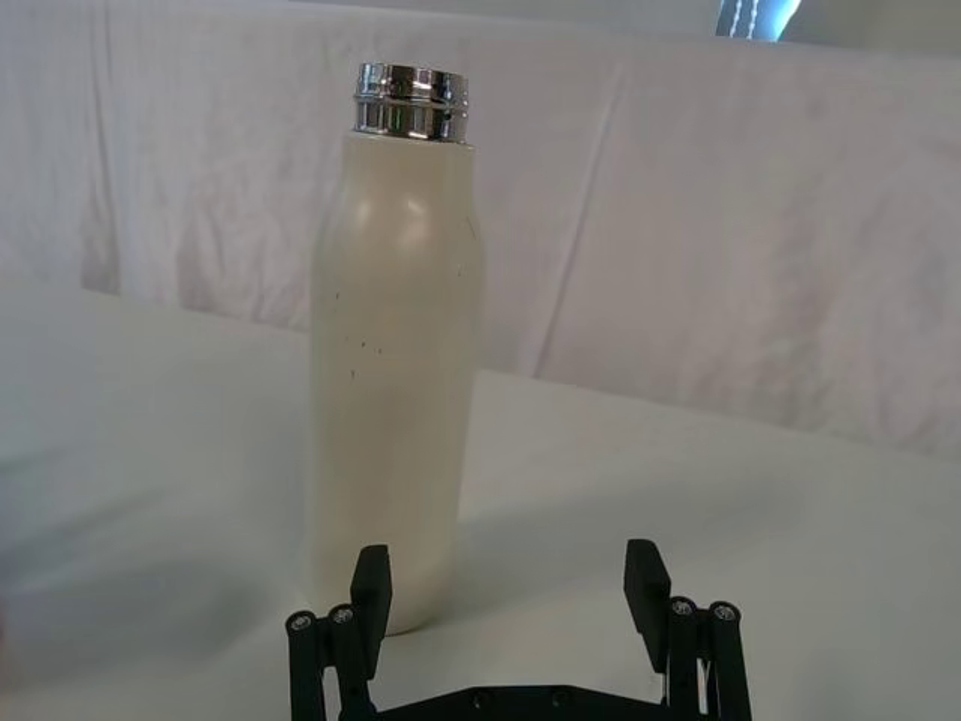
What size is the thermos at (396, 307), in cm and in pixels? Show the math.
Real size ≈ 21.9 cm
Opposite edges: (393, 633), (399, 65)
Size in the image = sqrt((399 - 393)^2 + (633 - 65)^2) = 568 px
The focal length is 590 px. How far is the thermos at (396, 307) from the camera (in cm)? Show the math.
Depth = focal length * real size / size in the image = 590 * 21.9 / 568 = 22.7 cm
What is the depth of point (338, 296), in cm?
20.3
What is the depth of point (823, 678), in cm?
26.0
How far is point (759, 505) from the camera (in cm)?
39.0
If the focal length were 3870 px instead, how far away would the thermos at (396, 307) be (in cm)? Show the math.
Depth = focal length * real size / size in the image = 3870 * 21.9 / 568 = 149.2 cm
